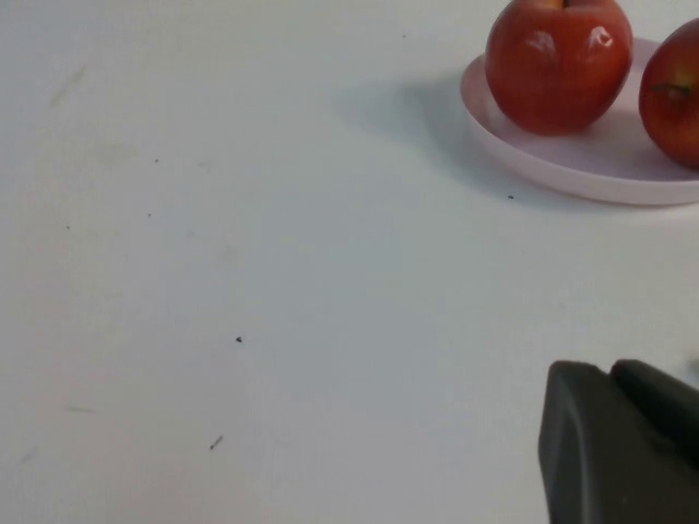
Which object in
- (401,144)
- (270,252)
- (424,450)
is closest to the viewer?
(424,450)

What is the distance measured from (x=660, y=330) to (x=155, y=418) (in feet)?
0.68

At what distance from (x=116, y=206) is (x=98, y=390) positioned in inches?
5.03

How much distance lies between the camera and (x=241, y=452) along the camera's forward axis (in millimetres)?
241

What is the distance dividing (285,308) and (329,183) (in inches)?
3.91

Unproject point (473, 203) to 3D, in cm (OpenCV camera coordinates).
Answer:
(6.8, -3.6, 35.0)

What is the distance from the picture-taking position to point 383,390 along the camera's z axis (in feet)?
0.85

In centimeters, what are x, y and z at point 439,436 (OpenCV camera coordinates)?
(3.5, 6.1, 24.4)

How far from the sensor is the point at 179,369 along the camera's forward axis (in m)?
0.27

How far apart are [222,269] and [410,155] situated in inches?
5.41

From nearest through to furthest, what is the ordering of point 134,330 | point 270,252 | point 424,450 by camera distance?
point 424,450, point 134,330, point 270,252

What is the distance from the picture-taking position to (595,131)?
395mm

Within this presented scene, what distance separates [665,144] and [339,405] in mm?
223

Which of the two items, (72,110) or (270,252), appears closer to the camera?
(270,252)

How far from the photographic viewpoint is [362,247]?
0.33m

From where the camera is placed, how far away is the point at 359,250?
325mm

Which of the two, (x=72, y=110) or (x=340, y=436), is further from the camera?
(x=72, y=110)

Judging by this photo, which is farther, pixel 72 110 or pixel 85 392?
pixel 72 110

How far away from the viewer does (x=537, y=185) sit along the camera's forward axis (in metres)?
0.36

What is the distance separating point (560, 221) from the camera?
0.34 m

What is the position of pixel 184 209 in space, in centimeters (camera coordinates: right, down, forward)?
(-8.7, -3.3, 35.6)

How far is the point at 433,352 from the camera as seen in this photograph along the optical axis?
27.4 centimetres

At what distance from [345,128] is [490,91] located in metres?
0.09
